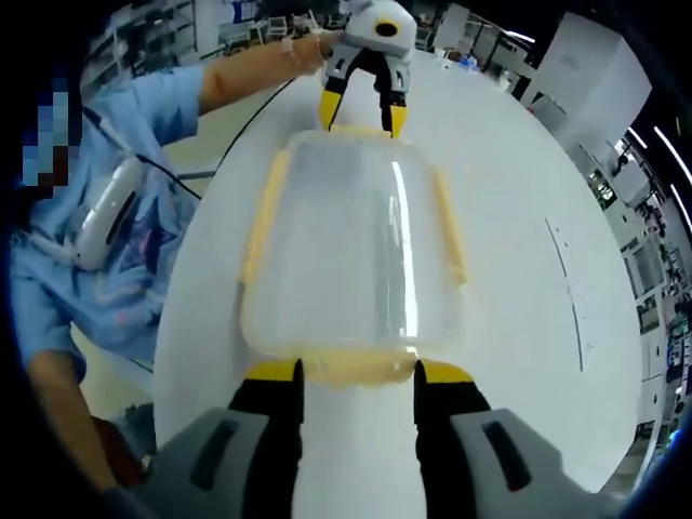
estimated depth of the spot at pixel (269, 140) (cm)	29
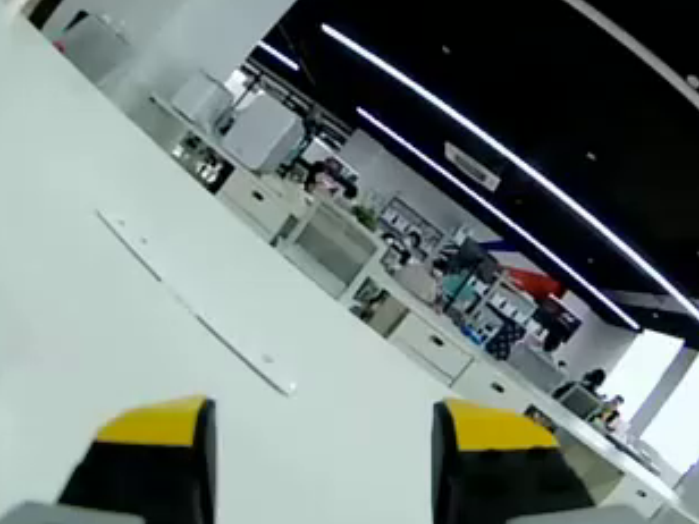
estimated depth of the spot at pixel (232, 44) (cm)	329
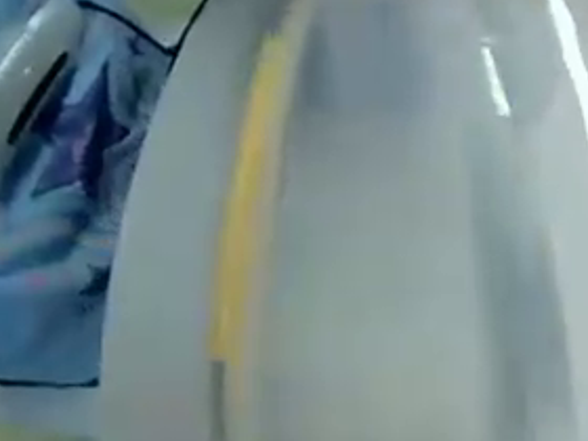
estimated depth of the spot at pixel (360, 95) (cm)	26
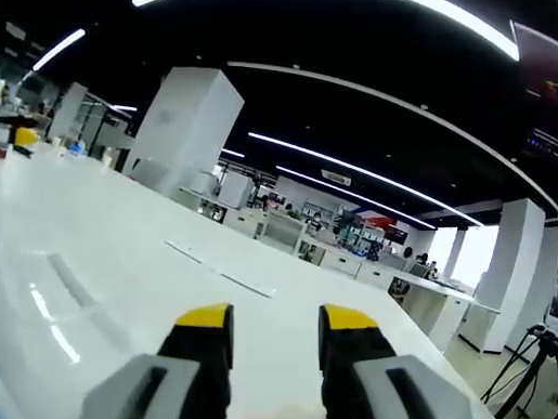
estimated depth of the spot at pixel (135, 233) (cm)	47
